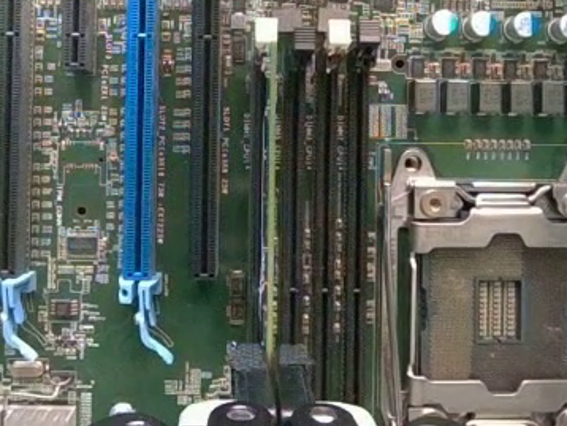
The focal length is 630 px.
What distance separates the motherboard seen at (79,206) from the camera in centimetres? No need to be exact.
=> roughly 20cm
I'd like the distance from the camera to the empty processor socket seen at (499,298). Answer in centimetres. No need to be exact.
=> roughly 20cm
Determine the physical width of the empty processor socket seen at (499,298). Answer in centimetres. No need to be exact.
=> roughly 5cm
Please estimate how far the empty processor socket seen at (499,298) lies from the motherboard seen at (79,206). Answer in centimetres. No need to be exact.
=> roughly 14cm
